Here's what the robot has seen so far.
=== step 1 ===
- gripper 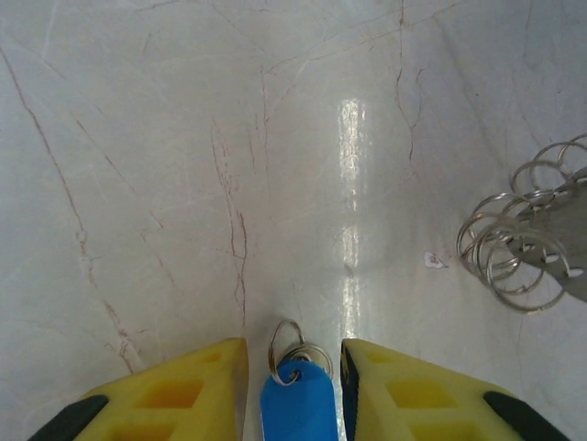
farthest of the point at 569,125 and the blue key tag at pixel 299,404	The point at 569,125.
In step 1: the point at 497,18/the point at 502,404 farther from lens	The point at 497,18.
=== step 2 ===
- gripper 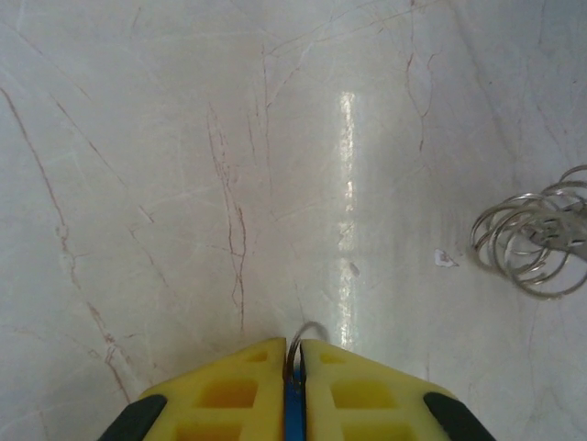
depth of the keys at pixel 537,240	0.137 metres.
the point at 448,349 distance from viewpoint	0.119 metres.
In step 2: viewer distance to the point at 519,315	0.134 metres.
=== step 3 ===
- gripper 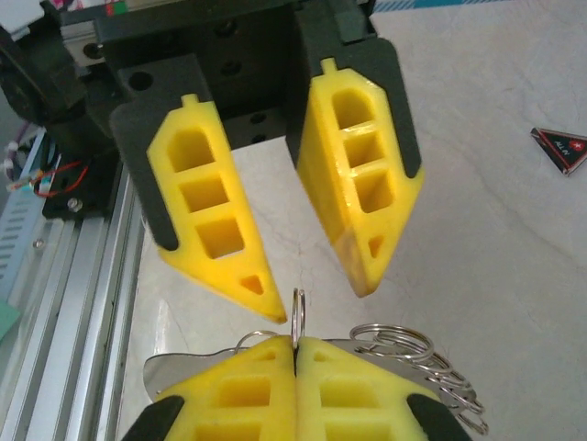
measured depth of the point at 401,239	0.340 metres.
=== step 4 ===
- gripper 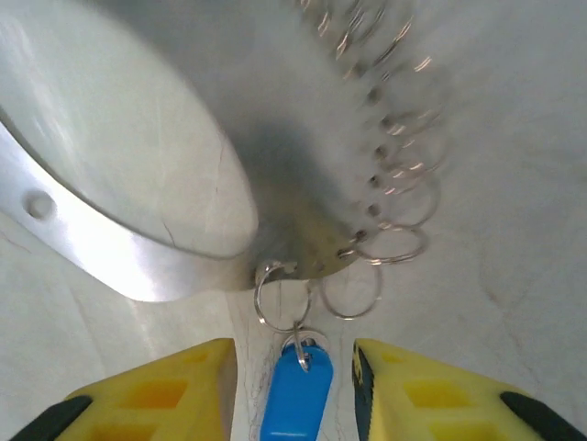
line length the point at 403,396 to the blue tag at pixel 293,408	0.075 metres.
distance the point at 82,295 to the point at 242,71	0.091 metres.
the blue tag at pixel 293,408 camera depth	0.128 metres.
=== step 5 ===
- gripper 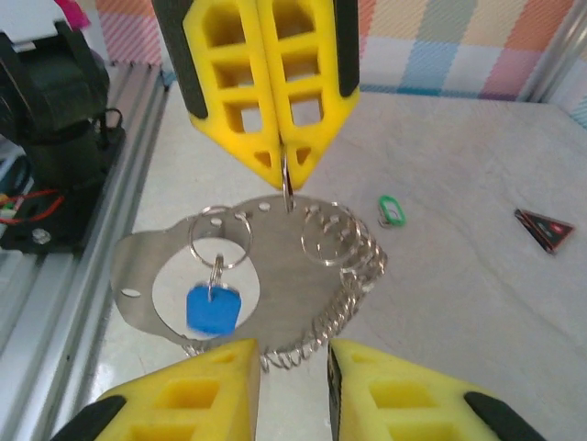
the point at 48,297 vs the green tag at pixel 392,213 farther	The green tag at pixel 392,213.
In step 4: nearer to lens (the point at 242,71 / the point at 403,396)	The point at 403,396.
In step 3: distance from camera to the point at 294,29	0.104 metres.
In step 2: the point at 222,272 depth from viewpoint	0.092 metres.
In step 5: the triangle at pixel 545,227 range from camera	0.408 metres.
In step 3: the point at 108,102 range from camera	0.116 metres.
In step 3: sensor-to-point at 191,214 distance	0.091 metres.
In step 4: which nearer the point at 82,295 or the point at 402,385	The point at 402,385.
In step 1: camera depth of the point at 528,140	0.154 metres.
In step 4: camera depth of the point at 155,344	0.127 metres.
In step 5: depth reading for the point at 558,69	0.676 metres.
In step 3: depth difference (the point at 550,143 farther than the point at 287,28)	0.285 metres.
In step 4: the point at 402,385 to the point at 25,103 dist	0.130 metres.
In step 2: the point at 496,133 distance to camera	0.135 metres.
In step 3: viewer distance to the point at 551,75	0.470 metres.
